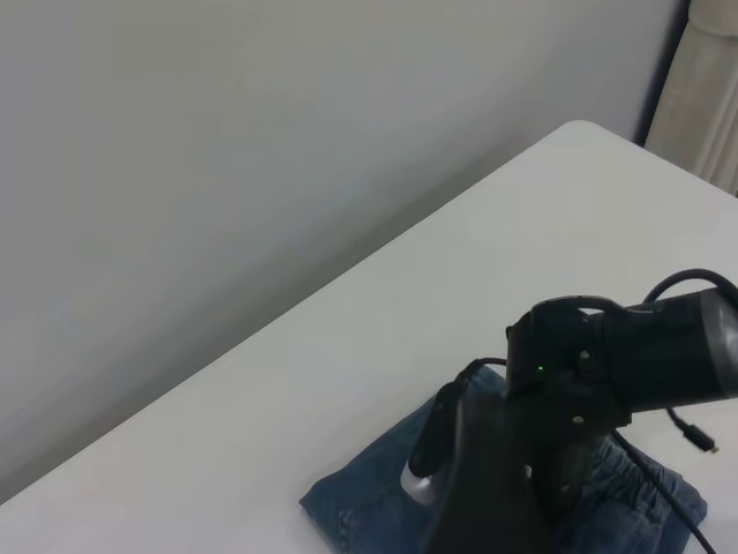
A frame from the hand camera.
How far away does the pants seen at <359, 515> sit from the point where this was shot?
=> 583 millimetres.
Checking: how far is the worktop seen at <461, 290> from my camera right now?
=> 807 millimetres.
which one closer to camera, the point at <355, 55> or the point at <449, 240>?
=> The point at <355, 55>.
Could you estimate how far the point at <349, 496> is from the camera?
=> 592 millimetres.
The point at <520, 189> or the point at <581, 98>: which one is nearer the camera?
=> The point at <520, 189>.
